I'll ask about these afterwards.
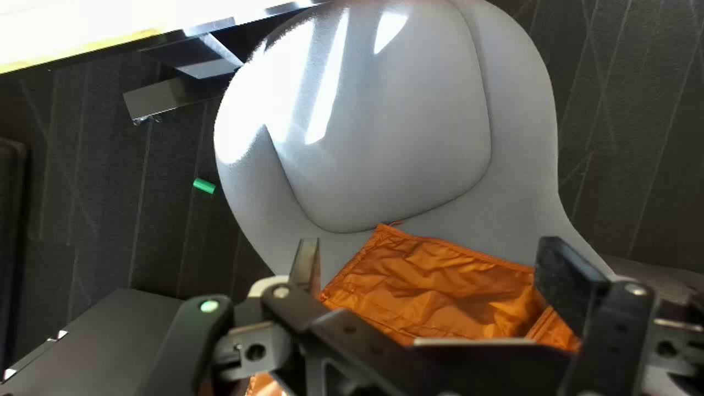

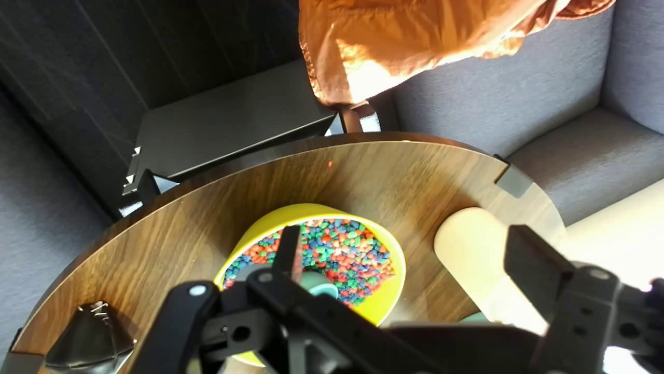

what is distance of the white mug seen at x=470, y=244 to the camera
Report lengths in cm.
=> 39.5 cm
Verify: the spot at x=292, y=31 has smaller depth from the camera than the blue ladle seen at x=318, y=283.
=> no
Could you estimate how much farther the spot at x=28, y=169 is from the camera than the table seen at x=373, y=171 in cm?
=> 67.3 cm
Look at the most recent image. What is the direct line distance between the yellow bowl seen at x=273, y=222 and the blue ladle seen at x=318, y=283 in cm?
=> 8.4 cm
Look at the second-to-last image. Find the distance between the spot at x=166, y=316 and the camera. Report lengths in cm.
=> 105.1 cm
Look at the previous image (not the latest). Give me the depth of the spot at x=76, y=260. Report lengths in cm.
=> 120.6 cm
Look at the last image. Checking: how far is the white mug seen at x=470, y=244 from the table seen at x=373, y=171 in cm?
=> 12.8 cm
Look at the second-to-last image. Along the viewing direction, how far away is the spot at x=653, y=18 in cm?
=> 111.5 cm
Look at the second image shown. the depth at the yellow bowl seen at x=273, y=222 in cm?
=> 32.7 cm
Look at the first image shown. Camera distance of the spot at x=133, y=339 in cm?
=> 93.3 cm
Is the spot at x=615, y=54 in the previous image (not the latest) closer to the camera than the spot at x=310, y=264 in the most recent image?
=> no
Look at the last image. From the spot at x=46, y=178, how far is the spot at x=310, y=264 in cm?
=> 111.5 cm
